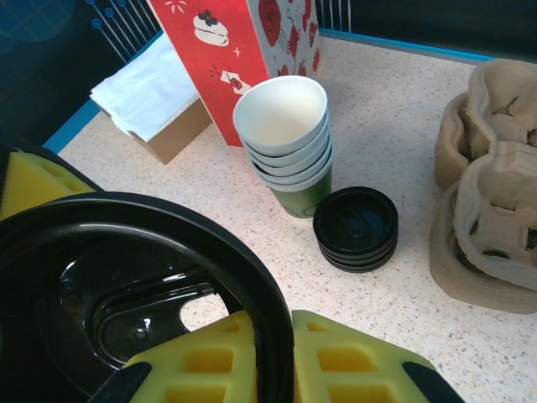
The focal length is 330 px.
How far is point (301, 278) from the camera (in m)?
0.395
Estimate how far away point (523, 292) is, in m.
0.245
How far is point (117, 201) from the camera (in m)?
0.071
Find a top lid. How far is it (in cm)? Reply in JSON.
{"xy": [355, 222], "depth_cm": 37.0}
